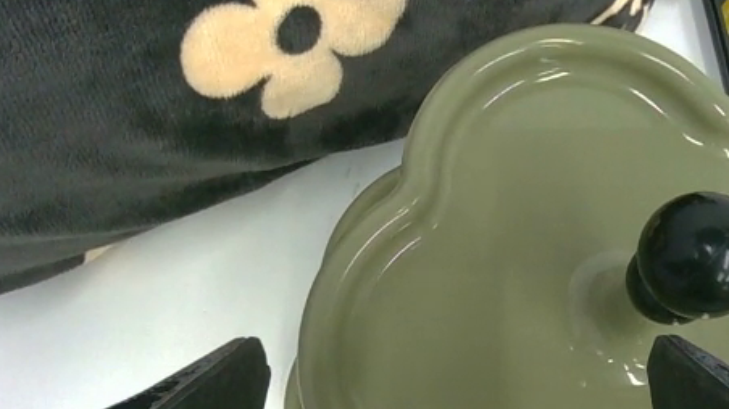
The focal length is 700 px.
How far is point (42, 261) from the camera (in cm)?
36.9
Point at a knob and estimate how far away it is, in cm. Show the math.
Location: (699, 263)
Opposite edges: (685, 196), (708, 316)
Size in pixels = sqrt((708 - 685)^2 + (316 - 196)^2) = 122 px
Real size: about 2.8 cm
Depth = focal length * real size / size in pixels = 700 * 2.8 / 122 = 16.1 cm
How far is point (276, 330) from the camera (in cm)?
44.5
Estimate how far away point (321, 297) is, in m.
0.209
